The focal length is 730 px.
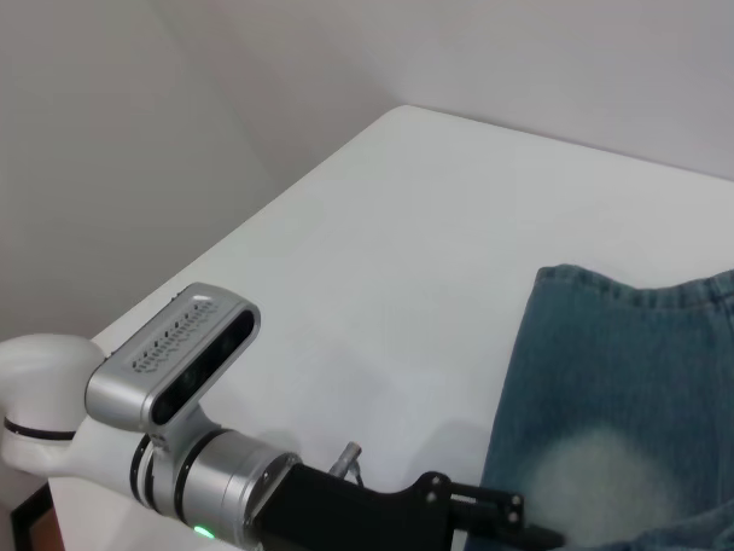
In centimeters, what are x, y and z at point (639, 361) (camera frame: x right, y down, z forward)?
(18.4, 5.8, 49.5)

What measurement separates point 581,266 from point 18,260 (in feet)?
3.99

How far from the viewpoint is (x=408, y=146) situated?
0.89 m

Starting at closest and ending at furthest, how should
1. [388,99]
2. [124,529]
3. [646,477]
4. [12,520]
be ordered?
1. [646,477]
2. [124,529]
3. [388,99]
4. [12,520]

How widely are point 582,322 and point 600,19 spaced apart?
23.7 cm

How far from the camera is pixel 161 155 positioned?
1.44 metres

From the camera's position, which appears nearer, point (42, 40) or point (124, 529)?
point (124, 529)

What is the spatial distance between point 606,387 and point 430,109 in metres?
0.51

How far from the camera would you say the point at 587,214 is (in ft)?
2.09

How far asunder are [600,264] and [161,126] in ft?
3.45

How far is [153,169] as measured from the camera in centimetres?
145.1

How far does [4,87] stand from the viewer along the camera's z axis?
1270mm

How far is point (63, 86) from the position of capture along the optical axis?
131.0 centimetres

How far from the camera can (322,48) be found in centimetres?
98.9

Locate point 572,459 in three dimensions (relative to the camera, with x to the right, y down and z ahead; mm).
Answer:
(130, 117, 465)

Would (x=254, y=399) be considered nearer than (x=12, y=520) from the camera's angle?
Yes

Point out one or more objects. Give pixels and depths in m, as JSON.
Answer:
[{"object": "faded leg", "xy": [628, 387], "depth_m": 0.485}]

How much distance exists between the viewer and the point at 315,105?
115.8 cm
